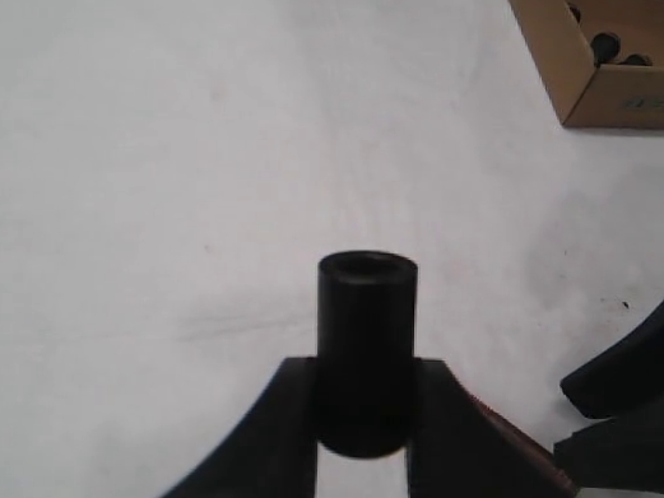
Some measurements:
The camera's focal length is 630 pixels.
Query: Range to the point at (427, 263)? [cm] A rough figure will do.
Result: 33 cm from the camera.
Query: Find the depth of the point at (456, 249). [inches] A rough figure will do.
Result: I'd estimate 13 in.
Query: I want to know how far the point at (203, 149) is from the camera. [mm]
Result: That's 349 mm.
